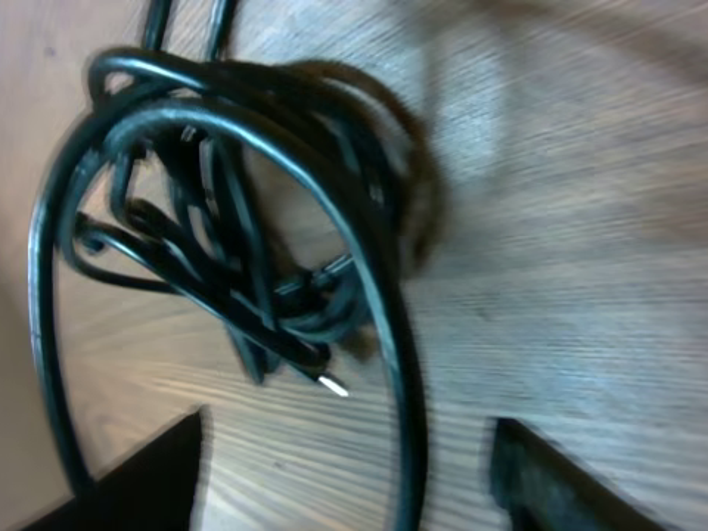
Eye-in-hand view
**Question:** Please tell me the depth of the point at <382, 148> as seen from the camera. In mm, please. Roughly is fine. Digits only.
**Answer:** 146

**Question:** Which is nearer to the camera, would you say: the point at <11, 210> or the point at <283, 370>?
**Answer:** point at <283, 370>

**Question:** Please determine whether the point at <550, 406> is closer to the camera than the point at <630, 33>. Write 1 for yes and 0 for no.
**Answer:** 0

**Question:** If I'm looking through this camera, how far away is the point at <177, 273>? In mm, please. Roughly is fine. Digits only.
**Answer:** 146

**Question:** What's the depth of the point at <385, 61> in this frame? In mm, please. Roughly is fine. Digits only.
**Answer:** 133

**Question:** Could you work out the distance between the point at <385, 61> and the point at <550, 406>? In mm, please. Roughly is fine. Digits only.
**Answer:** 112

